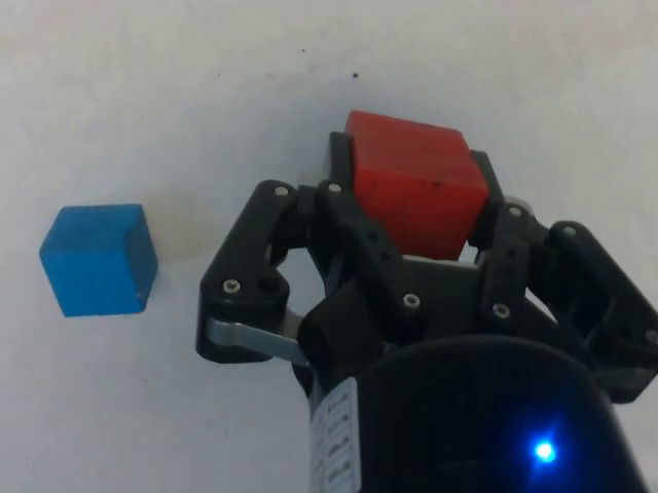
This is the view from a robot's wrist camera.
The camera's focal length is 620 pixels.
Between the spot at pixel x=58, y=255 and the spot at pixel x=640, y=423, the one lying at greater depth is the spot at pixel x=640, y=423.
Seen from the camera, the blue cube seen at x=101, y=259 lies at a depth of 357 mm.
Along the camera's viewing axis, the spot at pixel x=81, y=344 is 468 mm out.
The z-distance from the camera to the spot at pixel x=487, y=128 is 372 mm.
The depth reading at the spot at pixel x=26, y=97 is 352 mm.
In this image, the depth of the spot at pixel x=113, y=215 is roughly 385 mm.
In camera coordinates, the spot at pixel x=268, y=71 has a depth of 347 mm.
